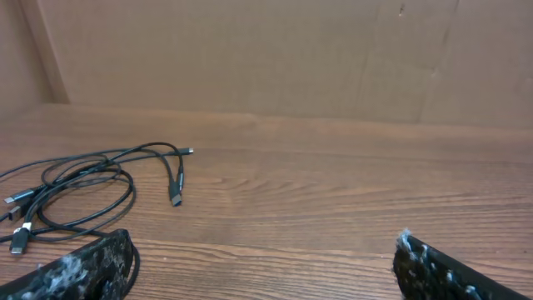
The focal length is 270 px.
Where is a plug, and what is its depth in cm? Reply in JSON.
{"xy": [21, 233], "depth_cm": 28.5}
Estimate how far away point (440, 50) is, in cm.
53.8
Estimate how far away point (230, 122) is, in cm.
58.1
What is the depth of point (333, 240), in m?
0.31
